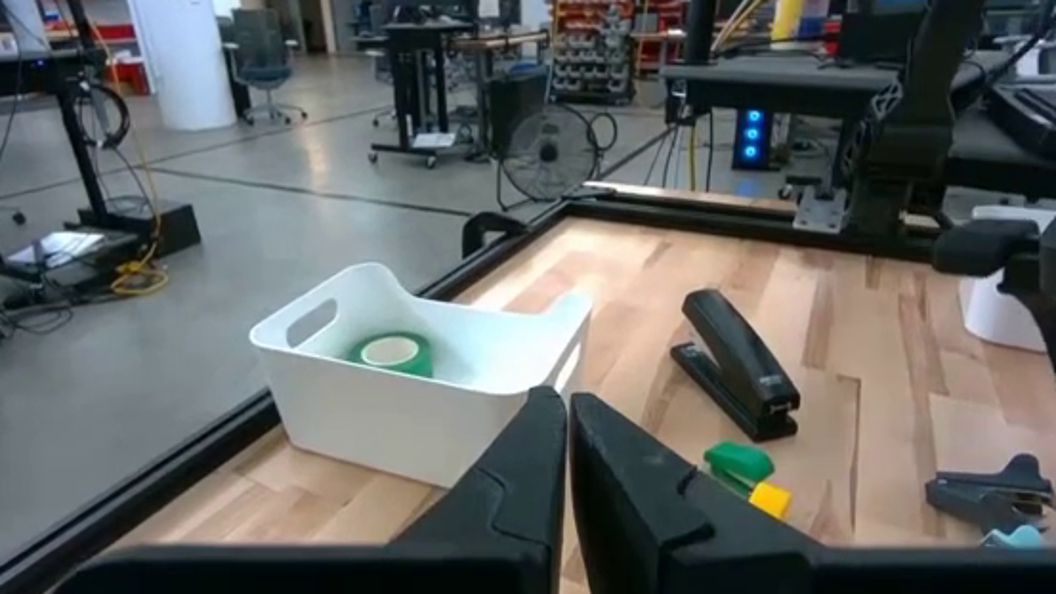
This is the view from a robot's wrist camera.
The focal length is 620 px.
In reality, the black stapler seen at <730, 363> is 51 mm wide.
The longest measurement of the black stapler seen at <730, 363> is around 127 mm.
